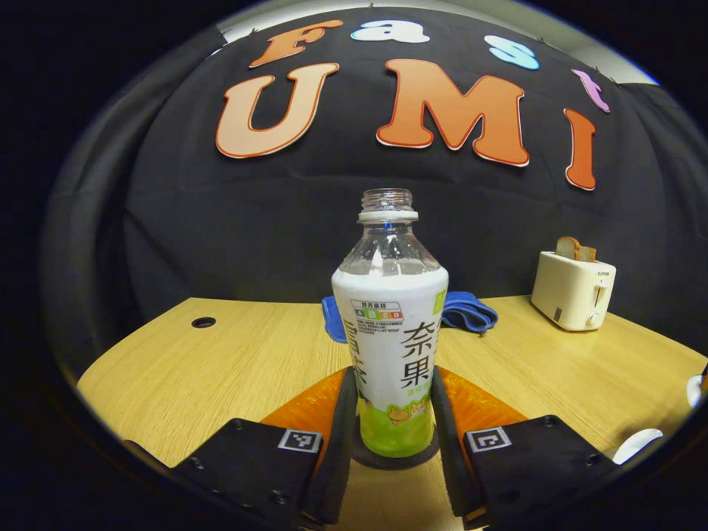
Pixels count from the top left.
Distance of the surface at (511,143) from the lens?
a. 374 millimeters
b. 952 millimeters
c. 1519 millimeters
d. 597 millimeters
a

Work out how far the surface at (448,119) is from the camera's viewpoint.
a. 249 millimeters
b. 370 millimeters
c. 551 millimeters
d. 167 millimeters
b

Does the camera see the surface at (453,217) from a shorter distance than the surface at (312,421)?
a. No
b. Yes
a

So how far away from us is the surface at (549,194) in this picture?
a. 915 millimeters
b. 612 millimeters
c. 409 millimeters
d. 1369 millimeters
c

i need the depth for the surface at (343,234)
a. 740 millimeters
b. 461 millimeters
b

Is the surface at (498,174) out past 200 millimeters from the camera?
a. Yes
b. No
a

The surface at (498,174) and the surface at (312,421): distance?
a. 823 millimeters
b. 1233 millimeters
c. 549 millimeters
c

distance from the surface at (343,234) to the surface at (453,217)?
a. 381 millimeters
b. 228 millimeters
b

